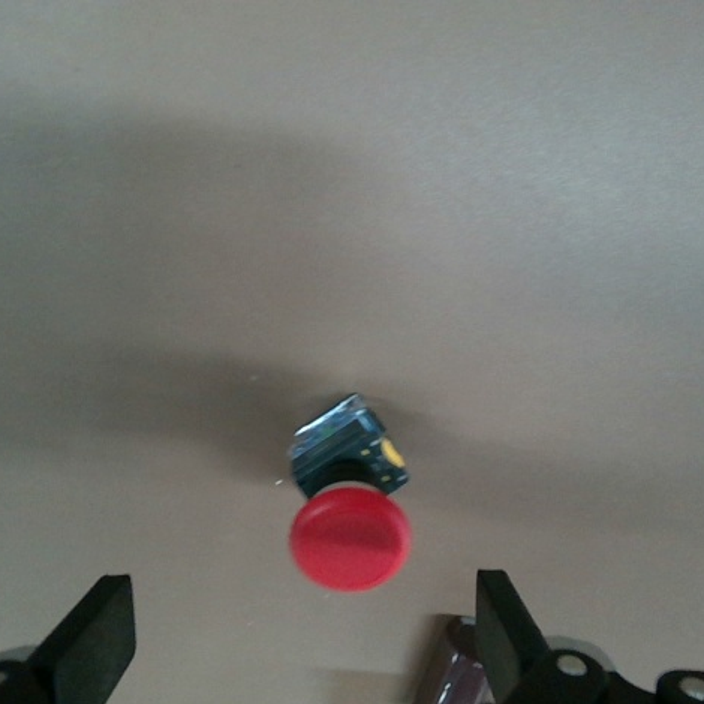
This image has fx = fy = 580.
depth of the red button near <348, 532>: 18.0cm
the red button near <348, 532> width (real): 3.8cm
